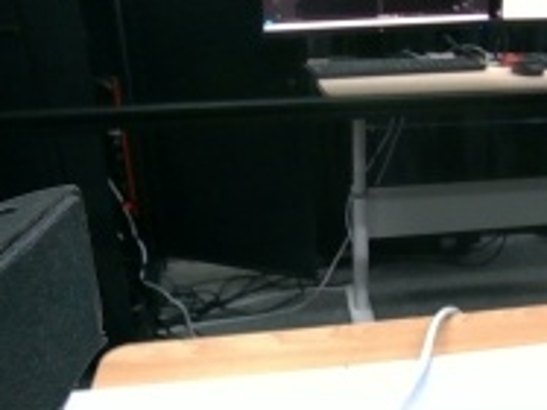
**Report the depth value at the spot at (308, 361). Measure in meters. Return JSON.**
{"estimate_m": 0.54}

**Estimate how far from the lens the spot at (443, 221) is. Measure in meters. Return JSON.**
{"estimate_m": 1.94}

**How far would I have to move to get from the spot at (80, 83) to the spot at (241, 311) in a straight line? Measure in meters. Return JSON.**
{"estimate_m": 0.90}

